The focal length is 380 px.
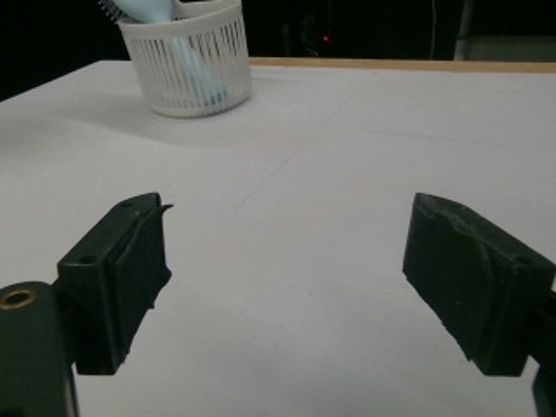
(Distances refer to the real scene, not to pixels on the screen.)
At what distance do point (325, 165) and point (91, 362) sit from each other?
22.8 centimetres

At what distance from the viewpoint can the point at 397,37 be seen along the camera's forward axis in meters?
1.58

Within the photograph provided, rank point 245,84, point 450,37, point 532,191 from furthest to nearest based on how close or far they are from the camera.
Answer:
point 450,37 → point 245,84 → point 532,191

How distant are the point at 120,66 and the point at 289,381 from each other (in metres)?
0.60

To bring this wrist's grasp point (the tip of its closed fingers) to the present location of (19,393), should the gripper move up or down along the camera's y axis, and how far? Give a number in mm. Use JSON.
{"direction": "down", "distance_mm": 17}

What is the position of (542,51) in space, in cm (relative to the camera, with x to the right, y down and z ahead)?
(95.1, -56.7, 141.2)

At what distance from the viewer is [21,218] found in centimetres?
27.2

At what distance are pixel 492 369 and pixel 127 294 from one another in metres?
0.07

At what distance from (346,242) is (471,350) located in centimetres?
13.3

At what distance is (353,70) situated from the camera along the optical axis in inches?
17.47

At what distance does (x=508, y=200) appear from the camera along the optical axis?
0.732 feet

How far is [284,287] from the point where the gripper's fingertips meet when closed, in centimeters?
8.5

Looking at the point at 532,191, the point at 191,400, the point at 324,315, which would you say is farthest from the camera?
the point at 532,191

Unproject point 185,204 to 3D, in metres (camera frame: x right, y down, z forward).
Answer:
(-0.065, -0.003, 0.261)

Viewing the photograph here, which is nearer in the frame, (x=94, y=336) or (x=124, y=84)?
(x=94, y=336)

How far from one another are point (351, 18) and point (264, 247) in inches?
67.93

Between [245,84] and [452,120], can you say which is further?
[245,84]

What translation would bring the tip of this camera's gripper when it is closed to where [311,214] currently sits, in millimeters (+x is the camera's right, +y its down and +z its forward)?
(19, -3, 123)

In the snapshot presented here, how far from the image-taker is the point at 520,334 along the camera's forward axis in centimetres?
7.4

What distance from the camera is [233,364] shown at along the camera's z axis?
0.16m

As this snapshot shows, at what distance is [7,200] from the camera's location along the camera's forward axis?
295 mm

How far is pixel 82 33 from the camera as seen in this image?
2.721 feet

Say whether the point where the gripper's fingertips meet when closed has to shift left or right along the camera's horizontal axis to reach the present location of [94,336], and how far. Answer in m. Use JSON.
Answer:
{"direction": "left", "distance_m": 0.036}

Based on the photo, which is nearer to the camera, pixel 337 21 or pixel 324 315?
pixel 324 315

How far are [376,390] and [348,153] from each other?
0.18 metres

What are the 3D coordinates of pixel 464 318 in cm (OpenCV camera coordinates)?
(3.9, 2.3, 8.2)

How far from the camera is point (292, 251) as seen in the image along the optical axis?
0.21m
